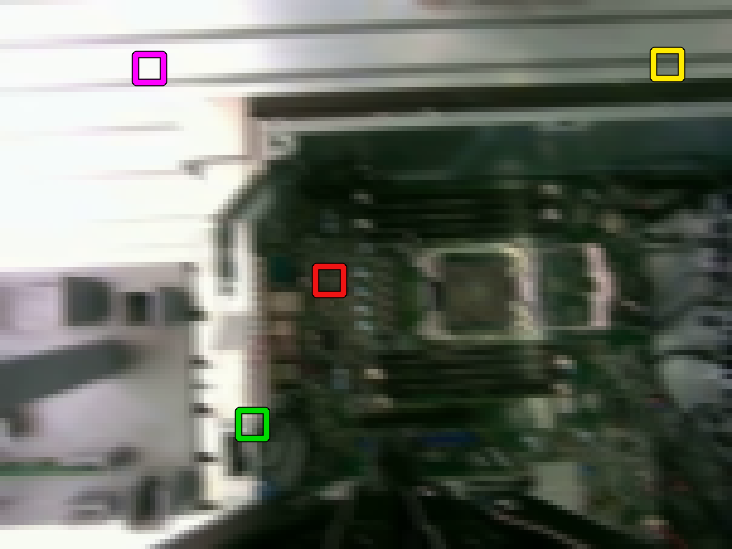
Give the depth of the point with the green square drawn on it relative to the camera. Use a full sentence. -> The camera sees the point with the green square drawn on it at a depth of 21.0 cm.
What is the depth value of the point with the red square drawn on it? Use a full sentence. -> Along the camera's viewing axis, the point with the red square drawn on it is 36.2 cm out.
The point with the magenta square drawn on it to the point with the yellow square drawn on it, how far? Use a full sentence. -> The actual distance between the point with the magenta square drawn on it and the point with the yellow square drawn on it is close to 44.7 cm.
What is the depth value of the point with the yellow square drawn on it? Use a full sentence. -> The range from the camera to the point with the yellow square drawn on it is 38.9 cm.
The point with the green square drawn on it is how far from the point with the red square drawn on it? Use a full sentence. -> The Euclidean distance from the point with the red square drawn on it to the point with the green square drawn on it measures 16.8 cm.
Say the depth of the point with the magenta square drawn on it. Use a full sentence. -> The z-distance from the camera to the point with the magenta square drawn on it is 38.4 cm.
